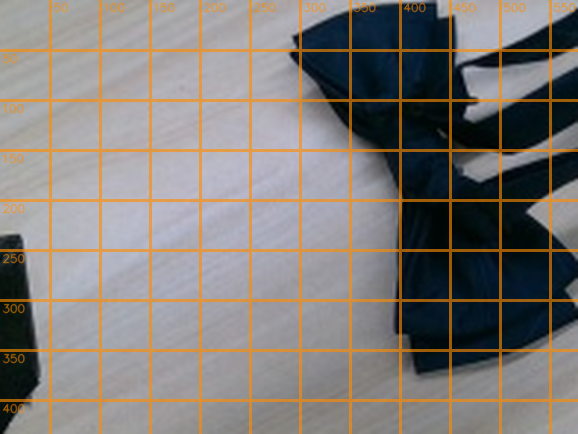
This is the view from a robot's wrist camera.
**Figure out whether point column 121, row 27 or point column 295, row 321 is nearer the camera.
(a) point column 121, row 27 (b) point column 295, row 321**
b

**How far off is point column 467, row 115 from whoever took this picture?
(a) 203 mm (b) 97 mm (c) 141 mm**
a

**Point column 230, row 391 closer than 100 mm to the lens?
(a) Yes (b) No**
b

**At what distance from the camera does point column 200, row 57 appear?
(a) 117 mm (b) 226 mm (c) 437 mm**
b

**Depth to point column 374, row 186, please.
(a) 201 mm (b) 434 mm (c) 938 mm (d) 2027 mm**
a

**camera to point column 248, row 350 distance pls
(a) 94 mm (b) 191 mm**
b

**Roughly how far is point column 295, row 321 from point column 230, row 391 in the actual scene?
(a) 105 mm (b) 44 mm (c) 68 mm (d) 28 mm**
d

